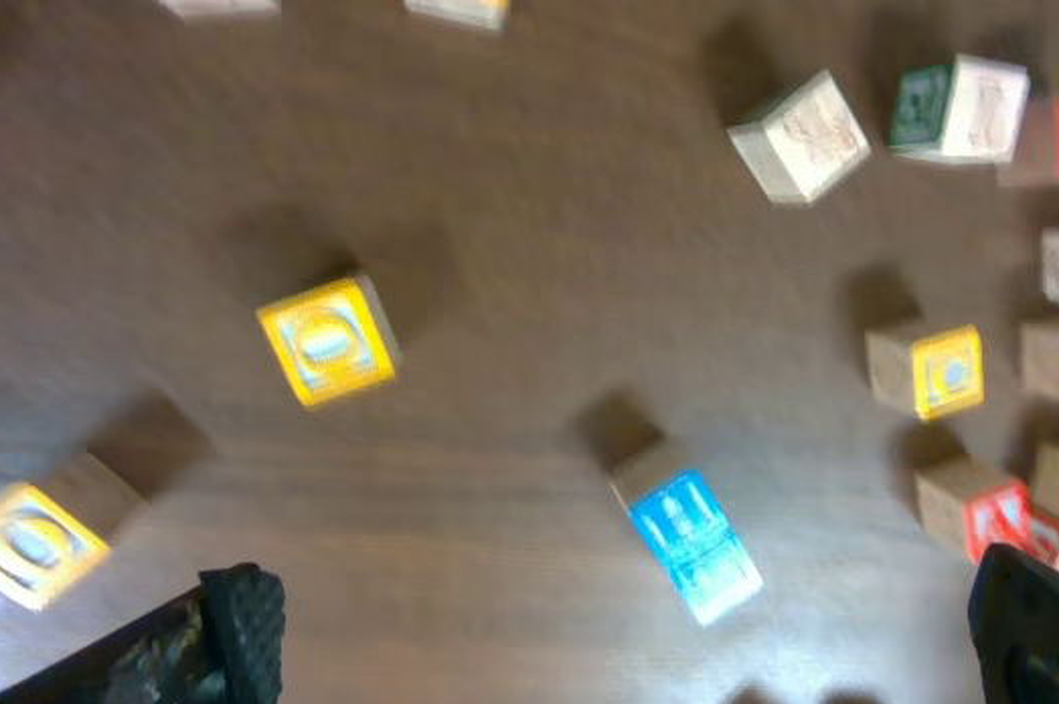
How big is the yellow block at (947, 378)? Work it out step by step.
Physical size: about 3.3 cm
Edge pixels: (945, 332), (950, 411)
Size in the image = sqrt((950 - 945)^2 + (411 - 332)^2) = 79 px
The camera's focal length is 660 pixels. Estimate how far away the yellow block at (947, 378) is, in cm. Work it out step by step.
Distance = focal length * physical size / size in the image = 660 * 3.3 / 79 = 27.6 cm
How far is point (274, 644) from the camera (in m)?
0.091
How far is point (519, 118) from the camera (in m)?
0.227
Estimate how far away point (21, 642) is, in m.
0.228
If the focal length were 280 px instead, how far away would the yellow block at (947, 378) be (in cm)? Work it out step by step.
Distance = focal length * physical size / size in the image = 280 * 3.3 / 79 = 11.7 cm
